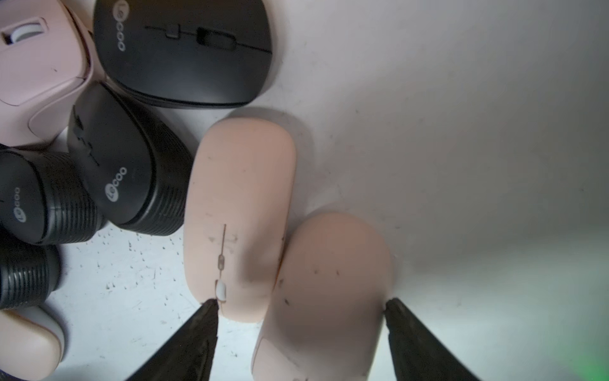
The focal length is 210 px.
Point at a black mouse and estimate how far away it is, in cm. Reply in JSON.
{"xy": [185, 53], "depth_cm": 9.9}
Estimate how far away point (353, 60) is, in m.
0.107
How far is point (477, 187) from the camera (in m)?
0.103
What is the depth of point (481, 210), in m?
0.104
